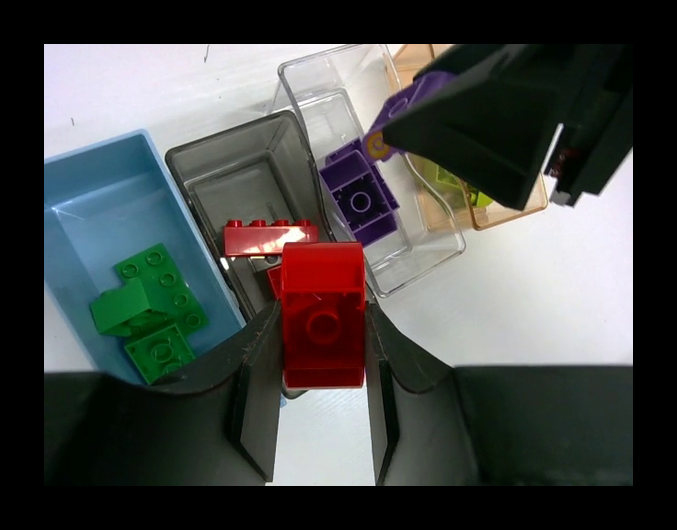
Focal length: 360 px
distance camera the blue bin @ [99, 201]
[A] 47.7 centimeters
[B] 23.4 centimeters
[B]
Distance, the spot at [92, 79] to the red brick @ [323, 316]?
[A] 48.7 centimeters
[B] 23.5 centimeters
[B]
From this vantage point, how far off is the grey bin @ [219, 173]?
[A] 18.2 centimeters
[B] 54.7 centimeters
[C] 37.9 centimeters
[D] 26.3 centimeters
[D]
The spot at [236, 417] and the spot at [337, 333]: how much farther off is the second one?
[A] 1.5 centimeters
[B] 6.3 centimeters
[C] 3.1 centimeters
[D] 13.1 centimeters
[B]
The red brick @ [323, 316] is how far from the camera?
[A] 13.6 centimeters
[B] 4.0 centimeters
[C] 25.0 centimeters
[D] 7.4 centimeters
[A]
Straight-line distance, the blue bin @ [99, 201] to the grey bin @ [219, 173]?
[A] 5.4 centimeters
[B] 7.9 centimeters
[B]
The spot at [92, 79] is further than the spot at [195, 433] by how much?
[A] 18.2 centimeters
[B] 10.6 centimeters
[A]
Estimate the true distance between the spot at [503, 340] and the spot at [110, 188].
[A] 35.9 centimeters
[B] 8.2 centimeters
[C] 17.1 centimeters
[A]
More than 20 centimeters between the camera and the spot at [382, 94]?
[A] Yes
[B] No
[A]
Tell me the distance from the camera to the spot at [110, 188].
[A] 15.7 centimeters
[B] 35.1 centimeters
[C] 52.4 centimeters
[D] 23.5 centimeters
[D]
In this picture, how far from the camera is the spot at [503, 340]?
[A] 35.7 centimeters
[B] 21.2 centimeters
[A]
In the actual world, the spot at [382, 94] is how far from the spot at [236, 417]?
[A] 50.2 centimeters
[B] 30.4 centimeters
[B]
